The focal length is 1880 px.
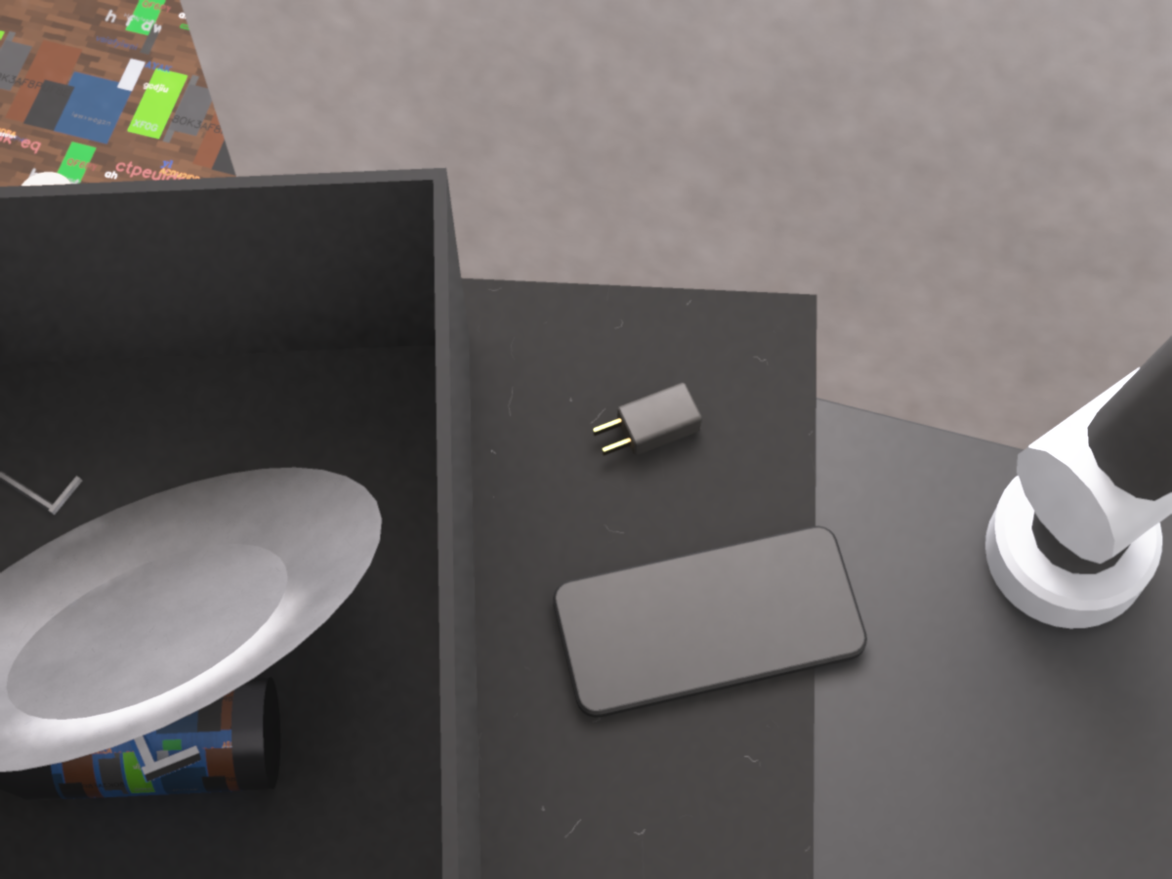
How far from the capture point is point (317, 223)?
92.1 cm

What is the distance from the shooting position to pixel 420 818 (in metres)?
0.930

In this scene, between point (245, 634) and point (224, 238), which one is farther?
point (224, 238)

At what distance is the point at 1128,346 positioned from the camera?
1.451 m

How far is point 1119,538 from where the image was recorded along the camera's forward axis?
857 mm

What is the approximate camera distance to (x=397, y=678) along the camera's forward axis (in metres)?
0.961

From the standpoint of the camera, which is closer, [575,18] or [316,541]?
[316,541]

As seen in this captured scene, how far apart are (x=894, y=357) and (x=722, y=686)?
0.673 meters

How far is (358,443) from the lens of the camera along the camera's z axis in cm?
101.7

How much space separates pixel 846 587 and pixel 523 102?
55.6 centimetres

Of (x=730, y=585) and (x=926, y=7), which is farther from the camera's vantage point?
(x=926, y=7)

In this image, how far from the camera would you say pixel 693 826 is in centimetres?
93.1

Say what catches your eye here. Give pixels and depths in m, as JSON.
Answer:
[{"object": "plate", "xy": [171, 606], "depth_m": 0.909}]

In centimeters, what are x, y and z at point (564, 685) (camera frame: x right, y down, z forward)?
(-1.1, 12.6, 96.2)

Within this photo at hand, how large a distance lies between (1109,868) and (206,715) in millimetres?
446

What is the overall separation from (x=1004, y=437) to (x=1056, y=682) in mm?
700

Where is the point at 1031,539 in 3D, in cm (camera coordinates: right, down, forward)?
(22.8, 5.1, 95.8)

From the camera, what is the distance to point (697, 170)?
4.600 ft
